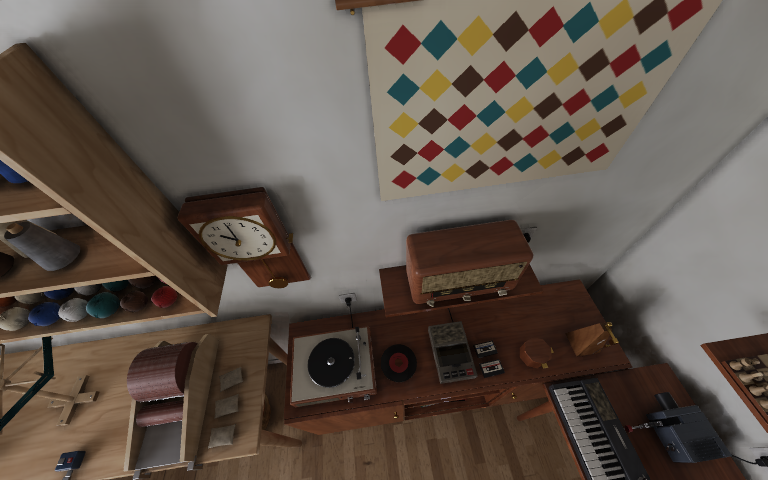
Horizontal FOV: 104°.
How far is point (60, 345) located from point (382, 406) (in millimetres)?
1711

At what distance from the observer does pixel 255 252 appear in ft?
3.35

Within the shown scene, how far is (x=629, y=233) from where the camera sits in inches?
56.66

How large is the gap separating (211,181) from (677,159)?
1.57m

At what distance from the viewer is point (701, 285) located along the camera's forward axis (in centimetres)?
123.8

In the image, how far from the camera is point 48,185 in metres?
0.57

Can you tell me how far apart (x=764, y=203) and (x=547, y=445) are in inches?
64.72

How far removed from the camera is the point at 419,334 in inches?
60.47

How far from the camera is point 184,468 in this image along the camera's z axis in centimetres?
188.5

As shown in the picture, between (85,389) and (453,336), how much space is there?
1739mm

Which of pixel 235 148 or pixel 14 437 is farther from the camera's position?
pixel 14 437

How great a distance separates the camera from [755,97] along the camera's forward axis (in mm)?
899

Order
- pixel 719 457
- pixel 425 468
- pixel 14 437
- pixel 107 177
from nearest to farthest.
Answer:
pixel 107 177 → pixel 719 457 → pixel 14 437 → pixel 425 468

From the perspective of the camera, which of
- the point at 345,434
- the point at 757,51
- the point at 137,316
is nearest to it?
the point at 757,51

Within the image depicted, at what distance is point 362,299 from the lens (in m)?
1.61

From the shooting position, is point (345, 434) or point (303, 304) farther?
point (345, 434)

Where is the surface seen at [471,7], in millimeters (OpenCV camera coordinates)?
(179, -475, 611)

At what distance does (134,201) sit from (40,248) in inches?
11.00

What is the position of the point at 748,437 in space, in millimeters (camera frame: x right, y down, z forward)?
(1399, 758, 1149)

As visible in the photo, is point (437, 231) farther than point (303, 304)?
No

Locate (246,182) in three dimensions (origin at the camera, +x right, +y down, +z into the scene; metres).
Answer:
(-0.411, -0.172, 0.895)

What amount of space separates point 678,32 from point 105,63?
1.27m

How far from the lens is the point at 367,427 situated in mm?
1957
